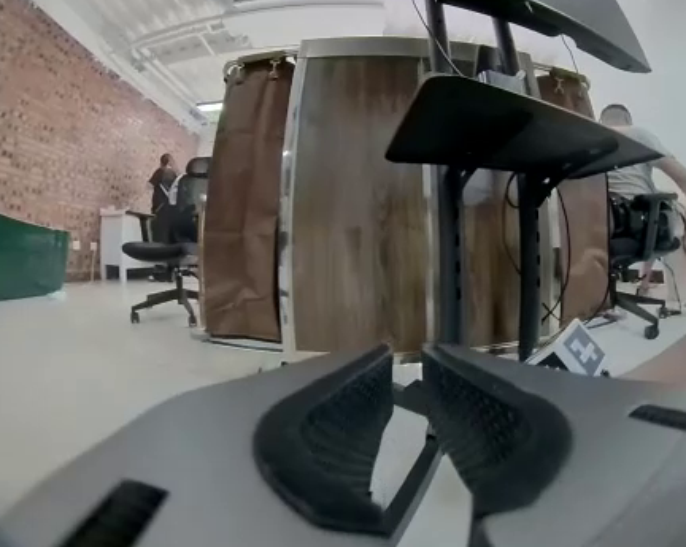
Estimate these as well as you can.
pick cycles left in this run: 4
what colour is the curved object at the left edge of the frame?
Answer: It's green.
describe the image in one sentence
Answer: A wide-angle view past a gripper's two dark fingers into a white-floored workspace with a curtained wood-panel booth, a black stand with shelves, office chairs and two people in the background.
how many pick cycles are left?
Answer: 4 pick cycles
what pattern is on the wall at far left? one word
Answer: Brick
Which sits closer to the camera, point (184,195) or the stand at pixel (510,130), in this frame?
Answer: the stand at pixel (510,130)
